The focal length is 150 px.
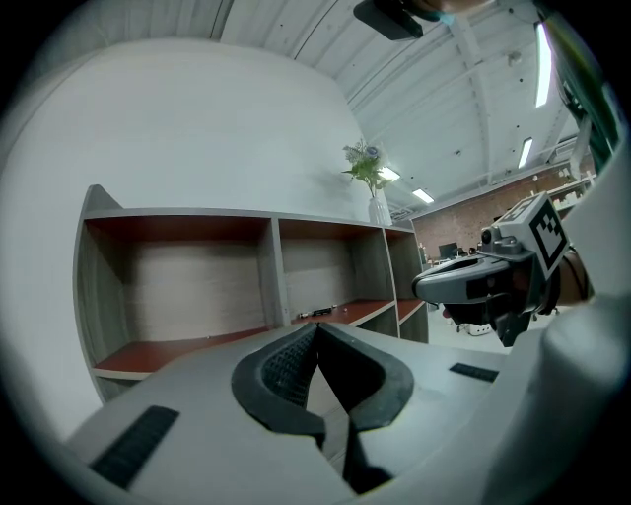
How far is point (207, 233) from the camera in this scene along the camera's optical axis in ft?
0.837

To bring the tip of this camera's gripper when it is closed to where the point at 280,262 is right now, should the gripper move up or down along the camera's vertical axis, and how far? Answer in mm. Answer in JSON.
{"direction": "up", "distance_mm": 36}

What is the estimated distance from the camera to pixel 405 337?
0.587 m

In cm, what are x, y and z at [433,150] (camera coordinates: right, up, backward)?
(225.8, 196.7, -210.8)

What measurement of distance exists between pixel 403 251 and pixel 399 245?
0.106 feet

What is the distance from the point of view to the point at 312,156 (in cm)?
53.6

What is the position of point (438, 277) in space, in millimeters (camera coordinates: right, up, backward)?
(136, -29, -138)

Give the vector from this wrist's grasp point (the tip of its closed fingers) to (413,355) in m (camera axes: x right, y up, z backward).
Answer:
(0.038, 0.004, 0.055)

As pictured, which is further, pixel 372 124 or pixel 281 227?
pixel 372 124

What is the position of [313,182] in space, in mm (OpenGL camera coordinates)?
(-12, 249, -509)

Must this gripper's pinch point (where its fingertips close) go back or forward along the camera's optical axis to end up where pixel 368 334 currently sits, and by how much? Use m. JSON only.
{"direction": "back", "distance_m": 0.026}

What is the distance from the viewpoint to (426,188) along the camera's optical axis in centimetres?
370.2

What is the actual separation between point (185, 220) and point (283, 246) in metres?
0.240

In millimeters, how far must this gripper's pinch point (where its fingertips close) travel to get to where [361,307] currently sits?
325

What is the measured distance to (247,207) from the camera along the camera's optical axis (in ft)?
1.207

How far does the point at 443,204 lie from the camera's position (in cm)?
415.1

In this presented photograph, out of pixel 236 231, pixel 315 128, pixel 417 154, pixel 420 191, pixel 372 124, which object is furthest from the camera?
pixel 420 191

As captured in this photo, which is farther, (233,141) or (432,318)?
(432,318)

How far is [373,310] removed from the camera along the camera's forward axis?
35.2 cm

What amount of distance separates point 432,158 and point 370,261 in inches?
139.51

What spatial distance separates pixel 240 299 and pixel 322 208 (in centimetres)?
38.1

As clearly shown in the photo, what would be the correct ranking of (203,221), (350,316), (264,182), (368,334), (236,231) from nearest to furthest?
(368,334) → (203,221) → (236,231) → (350,316) → (264,182)

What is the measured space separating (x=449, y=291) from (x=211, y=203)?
18.70 inches

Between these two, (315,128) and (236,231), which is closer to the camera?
(236,231)

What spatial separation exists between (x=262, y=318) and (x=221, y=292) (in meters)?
0.113

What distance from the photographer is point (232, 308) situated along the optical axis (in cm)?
29.7

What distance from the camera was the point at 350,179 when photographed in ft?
2.094
